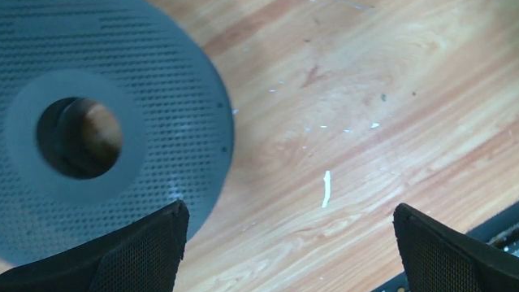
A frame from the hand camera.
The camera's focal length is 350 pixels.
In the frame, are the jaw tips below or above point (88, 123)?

The jaw tips appear below point (88, 123) in the frame.

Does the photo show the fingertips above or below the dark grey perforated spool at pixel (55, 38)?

The fingertips appear below the dark grey perforated spool at pixel (55, 38) in the photo.

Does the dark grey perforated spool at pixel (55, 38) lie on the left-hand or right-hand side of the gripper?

Left, no doubt.

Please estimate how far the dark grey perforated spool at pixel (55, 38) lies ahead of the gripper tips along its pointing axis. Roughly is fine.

Roughly 11 cm ahead of the tips.

